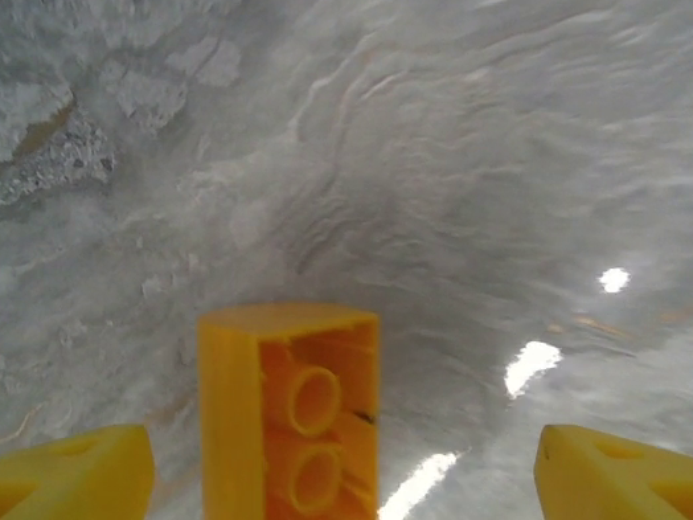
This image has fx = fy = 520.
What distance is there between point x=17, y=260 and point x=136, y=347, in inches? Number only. 1.4
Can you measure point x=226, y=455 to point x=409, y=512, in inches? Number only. 2.2
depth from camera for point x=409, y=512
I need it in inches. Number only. 5.1
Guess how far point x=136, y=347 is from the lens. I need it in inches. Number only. 4.9
